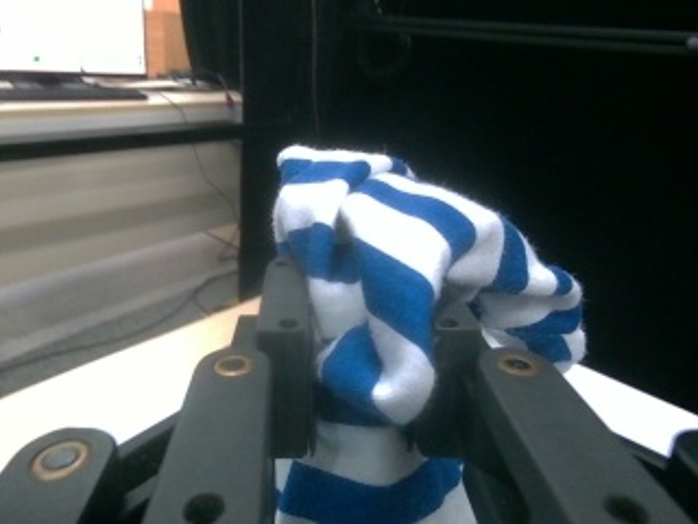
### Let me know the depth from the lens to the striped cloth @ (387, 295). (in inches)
3.1 inches

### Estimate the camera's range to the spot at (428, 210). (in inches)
3.5 inches

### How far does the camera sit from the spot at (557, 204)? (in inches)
45.0 inches

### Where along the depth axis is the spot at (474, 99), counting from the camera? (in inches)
47.8 inches

